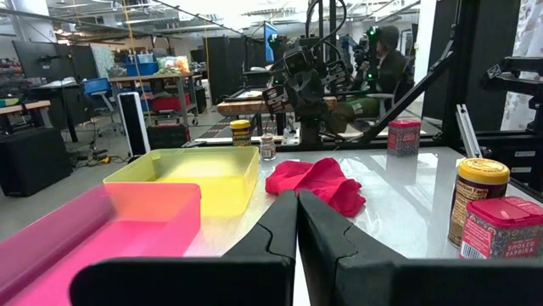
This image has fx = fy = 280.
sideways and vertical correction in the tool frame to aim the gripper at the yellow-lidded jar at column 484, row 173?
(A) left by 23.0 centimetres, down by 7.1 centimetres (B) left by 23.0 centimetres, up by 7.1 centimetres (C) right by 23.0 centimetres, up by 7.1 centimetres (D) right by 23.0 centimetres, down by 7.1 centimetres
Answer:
D
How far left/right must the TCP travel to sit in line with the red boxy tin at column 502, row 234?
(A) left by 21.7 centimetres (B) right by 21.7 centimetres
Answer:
B
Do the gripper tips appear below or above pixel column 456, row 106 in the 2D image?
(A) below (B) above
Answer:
A
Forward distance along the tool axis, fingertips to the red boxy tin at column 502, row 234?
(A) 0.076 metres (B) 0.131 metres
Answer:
B
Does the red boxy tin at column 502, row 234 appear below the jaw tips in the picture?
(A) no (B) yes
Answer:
B
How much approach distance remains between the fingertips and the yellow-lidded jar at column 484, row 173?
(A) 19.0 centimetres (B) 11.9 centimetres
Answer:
A
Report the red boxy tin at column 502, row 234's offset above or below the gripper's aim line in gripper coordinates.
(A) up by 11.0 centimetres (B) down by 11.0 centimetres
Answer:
B
